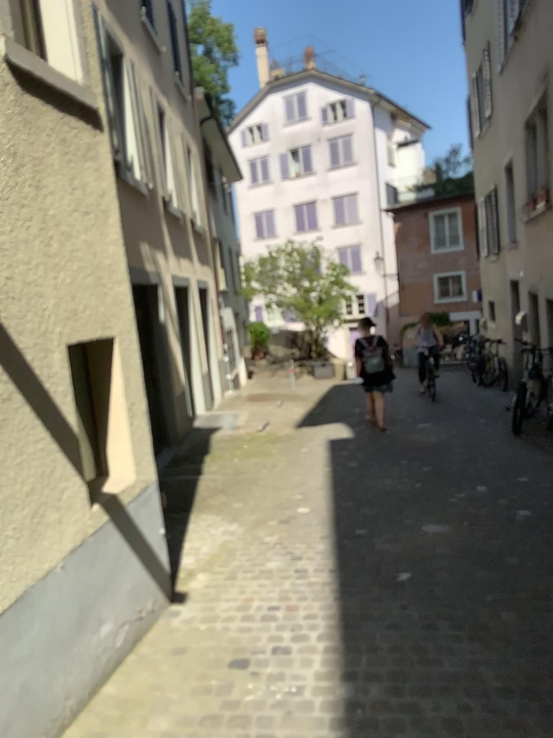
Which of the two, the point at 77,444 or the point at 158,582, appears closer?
the point at 77,444

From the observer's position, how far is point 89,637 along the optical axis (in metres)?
2.56

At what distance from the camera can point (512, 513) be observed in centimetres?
437

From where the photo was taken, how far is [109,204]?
3.07 metres

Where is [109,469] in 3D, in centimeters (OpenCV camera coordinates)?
(-85, 52, 304)

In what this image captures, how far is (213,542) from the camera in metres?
4.32

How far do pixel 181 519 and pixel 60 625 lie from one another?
4.48ft

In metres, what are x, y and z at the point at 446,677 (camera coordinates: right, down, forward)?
(0.68, 1.25, 2.43)

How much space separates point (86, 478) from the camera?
8.81ft

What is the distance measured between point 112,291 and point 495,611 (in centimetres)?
247

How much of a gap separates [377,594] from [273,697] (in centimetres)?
100

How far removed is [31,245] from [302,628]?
2133 mm

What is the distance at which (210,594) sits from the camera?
3443 mm

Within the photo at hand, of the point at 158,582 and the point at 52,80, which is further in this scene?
the point at 158,582

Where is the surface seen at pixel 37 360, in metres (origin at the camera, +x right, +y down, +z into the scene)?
(-0.94, -0.03, 2.35)

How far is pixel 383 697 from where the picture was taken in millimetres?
2334

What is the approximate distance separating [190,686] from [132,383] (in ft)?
4.92

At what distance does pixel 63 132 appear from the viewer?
8.85ft

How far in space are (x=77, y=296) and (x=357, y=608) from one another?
2.06 metres

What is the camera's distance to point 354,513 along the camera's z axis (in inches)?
183
